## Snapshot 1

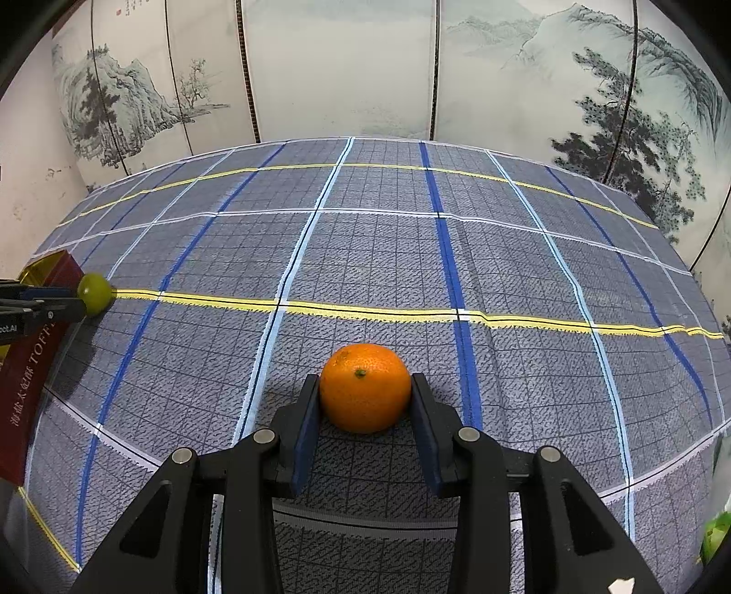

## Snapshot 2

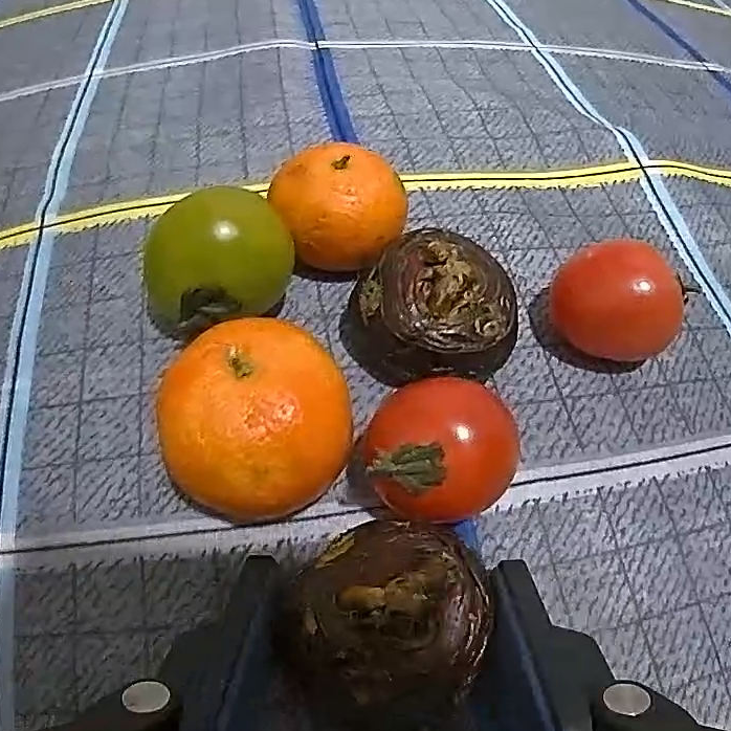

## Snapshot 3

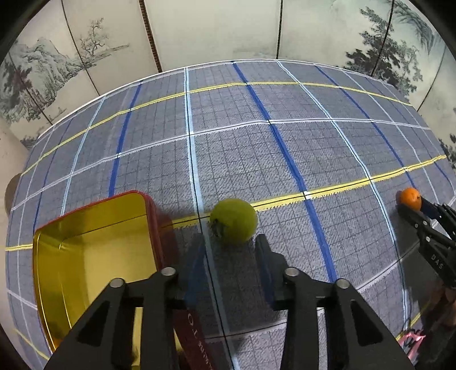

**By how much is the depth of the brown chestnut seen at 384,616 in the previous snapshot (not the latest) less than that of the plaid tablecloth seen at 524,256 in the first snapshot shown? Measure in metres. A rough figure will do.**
0.09 m.

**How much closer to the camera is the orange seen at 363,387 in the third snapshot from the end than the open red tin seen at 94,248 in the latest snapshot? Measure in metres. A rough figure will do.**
0.04 m.

